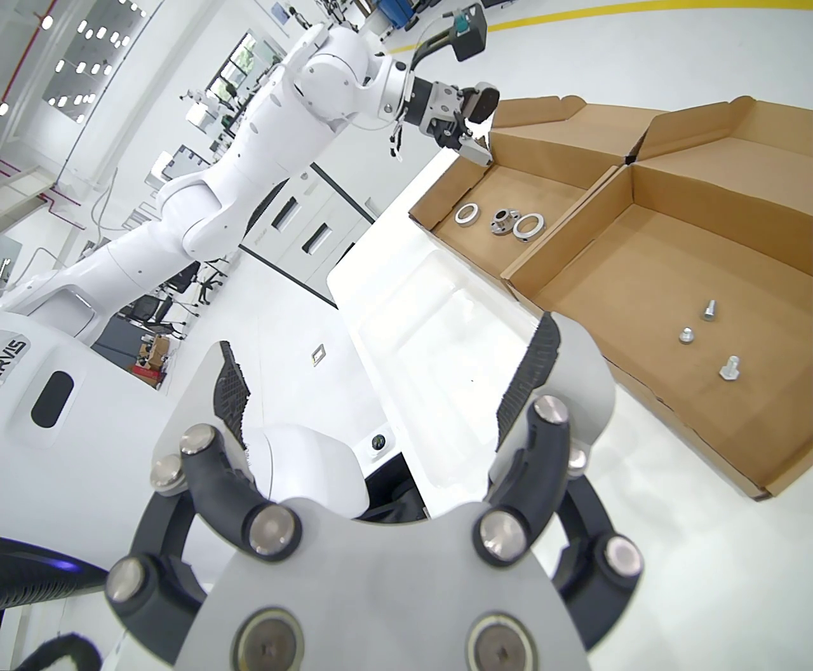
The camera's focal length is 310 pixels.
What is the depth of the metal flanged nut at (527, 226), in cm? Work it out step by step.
True size ≈ 5.5 cm
Opposite edges: (515, 236), (542, 216)
Apparent size = √((542 - 515)² + (236 - 216)²) = 34 px
Distance = focal length × true size / apparent size = 310 × 5.5 / 34 = 50.1 cm
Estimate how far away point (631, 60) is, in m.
1.364
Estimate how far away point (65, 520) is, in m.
0.273
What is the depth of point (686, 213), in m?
0.336
